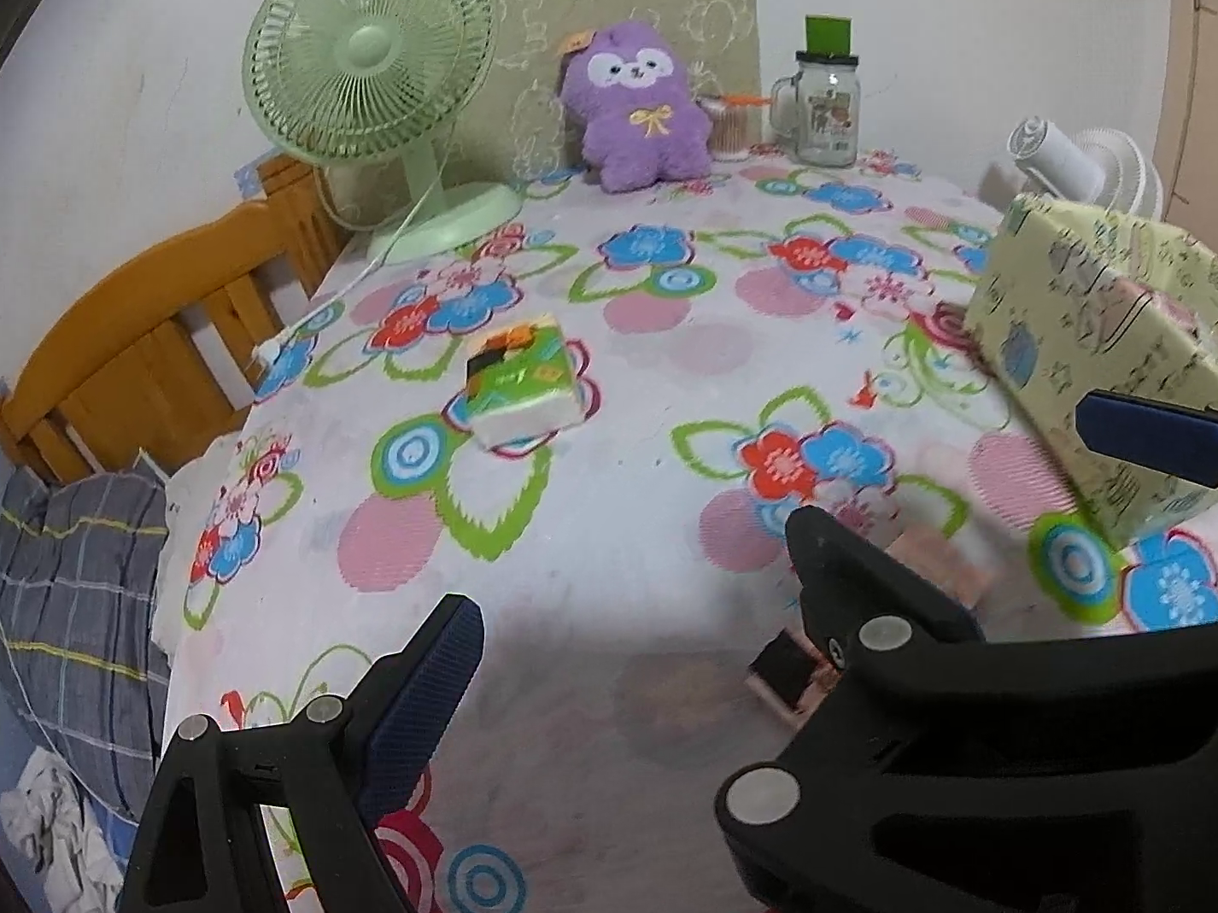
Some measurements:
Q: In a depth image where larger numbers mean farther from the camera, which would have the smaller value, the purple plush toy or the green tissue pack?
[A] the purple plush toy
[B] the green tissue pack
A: B
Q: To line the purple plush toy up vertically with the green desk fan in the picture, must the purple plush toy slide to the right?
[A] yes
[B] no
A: B
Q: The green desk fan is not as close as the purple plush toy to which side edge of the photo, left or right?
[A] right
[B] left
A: A
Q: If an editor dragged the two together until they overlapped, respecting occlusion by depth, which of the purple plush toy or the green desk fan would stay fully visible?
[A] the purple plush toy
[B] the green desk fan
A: B
